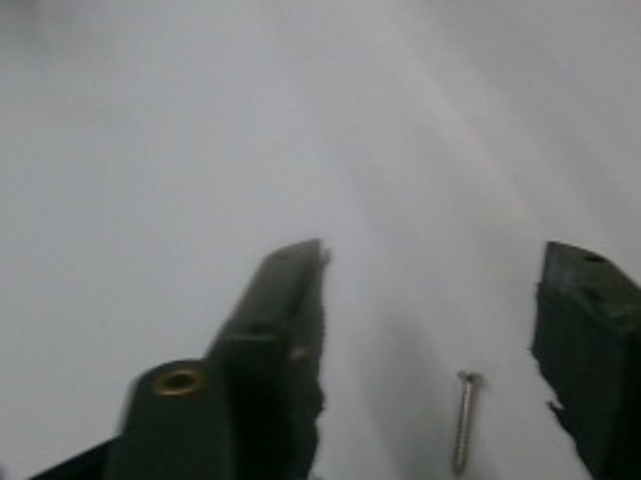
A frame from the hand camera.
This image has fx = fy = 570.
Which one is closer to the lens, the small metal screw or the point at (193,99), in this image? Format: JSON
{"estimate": "small metal screw"}
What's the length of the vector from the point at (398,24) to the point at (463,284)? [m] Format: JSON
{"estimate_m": 0.120}
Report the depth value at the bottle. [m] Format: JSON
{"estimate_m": null}
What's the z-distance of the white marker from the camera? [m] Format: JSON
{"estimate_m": null}
